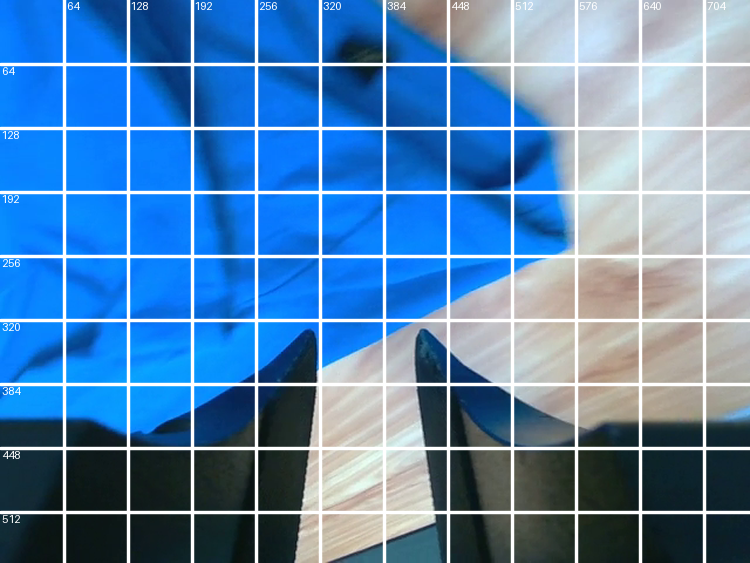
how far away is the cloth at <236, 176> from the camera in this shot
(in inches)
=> Approximately 7.5 in
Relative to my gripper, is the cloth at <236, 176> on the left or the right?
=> Left
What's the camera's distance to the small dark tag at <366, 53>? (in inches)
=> Approximately 6.2 in
